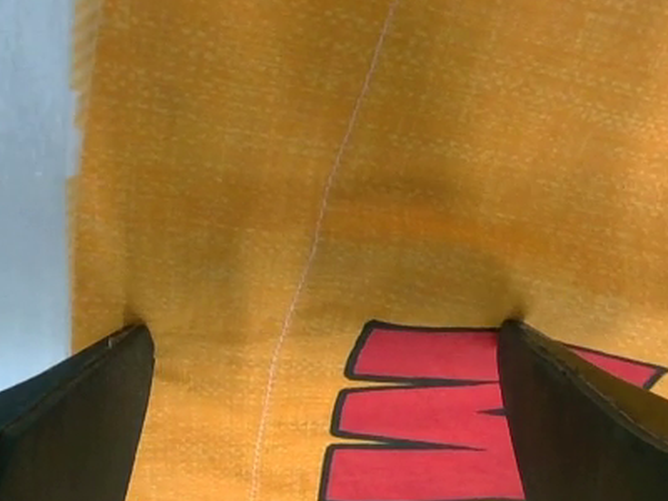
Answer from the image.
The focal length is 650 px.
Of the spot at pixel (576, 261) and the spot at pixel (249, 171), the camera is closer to the spot at pixel (249, 171).
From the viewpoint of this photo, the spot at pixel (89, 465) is 11 cm away.
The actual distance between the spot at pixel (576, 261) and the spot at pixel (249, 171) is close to 8 cm.
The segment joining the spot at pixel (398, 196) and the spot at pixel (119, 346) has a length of 6 cm.
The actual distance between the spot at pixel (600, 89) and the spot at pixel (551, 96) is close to 1 cm.
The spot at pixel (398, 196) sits 14 cm from the camera.
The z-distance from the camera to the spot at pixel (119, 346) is 13 cm.
